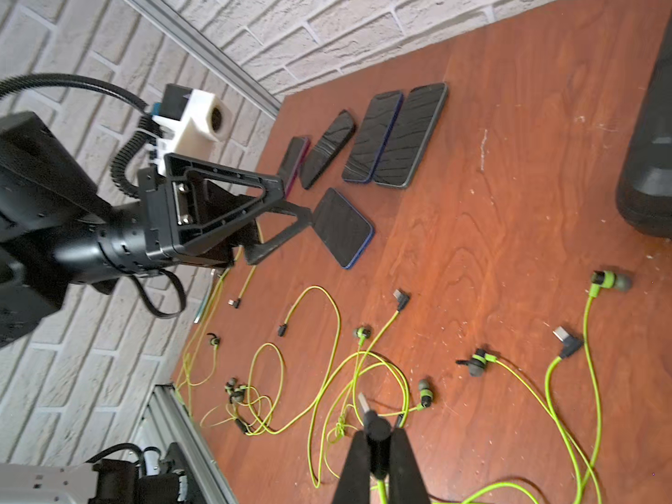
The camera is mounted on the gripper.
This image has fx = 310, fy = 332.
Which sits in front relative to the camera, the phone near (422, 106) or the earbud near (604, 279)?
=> the earbud
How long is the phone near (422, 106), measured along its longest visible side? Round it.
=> 15cm
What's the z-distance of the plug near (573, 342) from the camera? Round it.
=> 24cm
